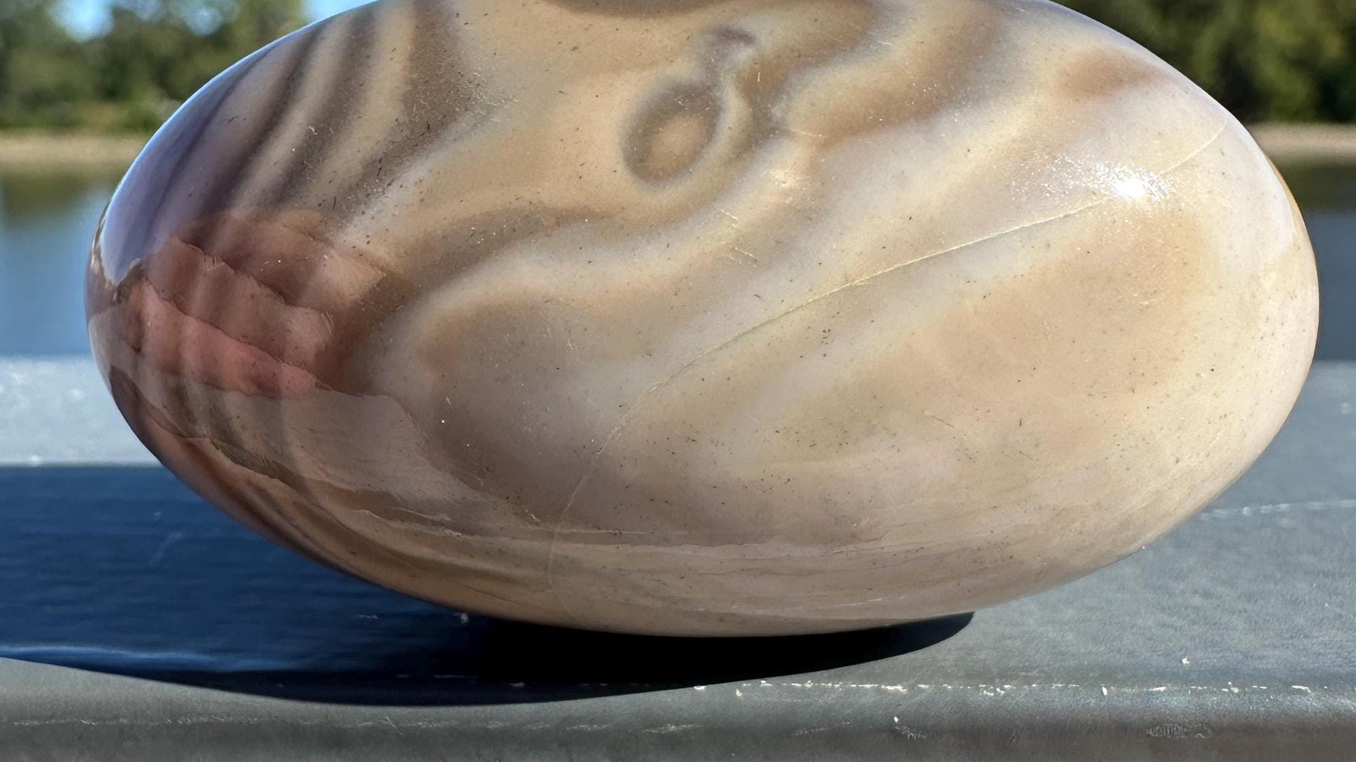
I want to know how far the polished banded stone at pixel 706,298 is from point 356,253.
2.0 centimetres.
Is the polished banded stone at pixel 706,298 less than 30 centimetres from the camera?
Yes.
Find the distance between point 356,253 and the camera.
12.1 centimetres.
